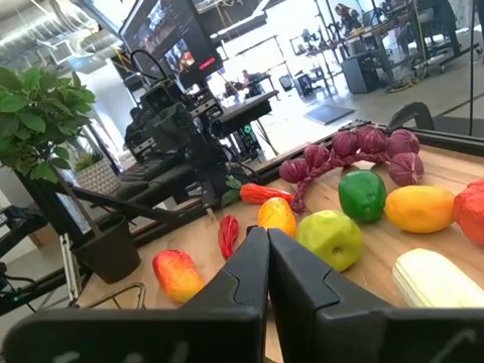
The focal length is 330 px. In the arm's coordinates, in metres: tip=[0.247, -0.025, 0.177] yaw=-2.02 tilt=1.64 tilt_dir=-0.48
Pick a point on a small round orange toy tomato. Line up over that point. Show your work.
Small round orange toy tomato: at (275, 217)
Where the gripper would land: below the picture
Offset right in the picture ≈ -0.016 m
Offset up in the picture ≈ 0.361 m
Picture right, in the arm's axes = (cos(yaw), sin(yaw)) = (cos(-2.02), sin(-2.02)) = (-0.434, -0.901)
Picture up, in the arm's axes = (-sin(yaw), cos(yaw)) = (0.901, -0.434)
Move = offset right × picture right + offset up × picture up = -0.016 × (-0.434, -0.901) + 0.361 × (0.901, -0.434) = (0.332, -0.142) m
Target = tip + move = (0.247, -0.025) + (0.332, -0.142) = (0.579, -0.167) m
Distance to move = √(0.332² + (-0.142)²) = 0.361 m
Lined up before the move (within 0.02 m)? 0.361 ≥ 0.02, so no
